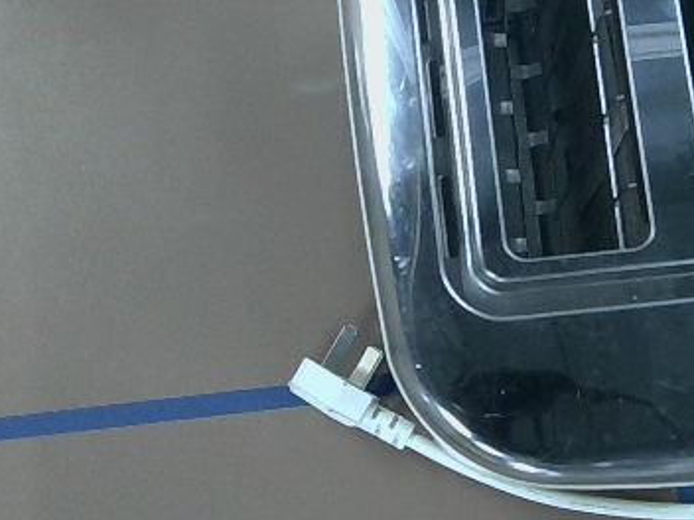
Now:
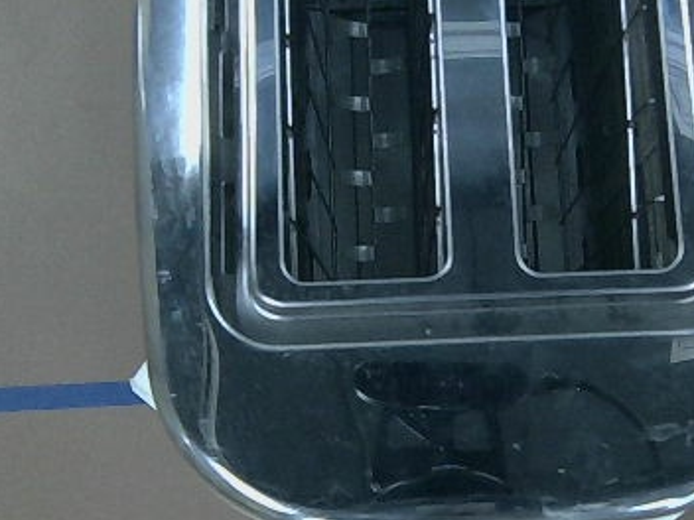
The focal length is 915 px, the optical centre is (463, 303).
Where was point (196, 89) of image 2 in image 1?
[414, 95]
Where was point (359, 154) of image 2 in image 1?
[508, 154]
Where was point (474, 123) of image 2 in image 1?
[663, 110]
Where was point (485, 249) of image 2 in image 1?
[683, 219]
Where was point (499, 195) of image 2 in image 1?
[691, 171]
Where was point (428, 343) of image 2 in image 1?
[641, 306]
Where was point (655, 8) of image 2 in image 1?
out of view
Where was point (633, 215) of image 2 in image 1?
out of view
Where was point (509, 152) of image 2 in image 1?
out of view
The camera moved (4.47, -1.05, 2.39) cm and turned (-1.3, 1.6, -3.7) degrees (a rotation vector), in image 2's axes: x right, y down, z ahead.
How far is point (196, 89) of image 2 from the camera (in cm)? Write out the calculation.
In image 1: (414, 95)
Lens distortion: small
With the camera's turn undone = (414, 95) rotated by (1.3, -1.6, 3.7) degrees = (402, 69)
Parallax in x = 402 − 196 = 206 px
Pixels from centre = 402 − 463 = -61 px
Depth = (focal length × move right − pixels from centre × move ahead) ÷ parallax = (915 × 4.47 − (-61) × 2.39) ÷ 206 = (4090.05 − (-145.79)) ÷ 206 = 4235.84 ÷ 206 = 20.6 cm
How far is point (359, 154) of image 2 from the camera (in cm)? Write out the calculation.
In image 1: (508, 154)
Lens distortion: small
With the camera's turn undone = (508, 154) rotated by (1.3, -1.6, 3.7) degrees = (493, 135)
Parallax in x = 493 − 359 = 134 px
Pixels from centre = 493 − 463 = 30 px
Depth = (focal length × move right − pixels from centre × move ahead) ÷ parallax = (915 × 4.47 − 30 × 2.39) ÷ 134 = (4090.05 − 71.7) ÷ 134 = 4018.35 ÷ 134 = 30.0 cm
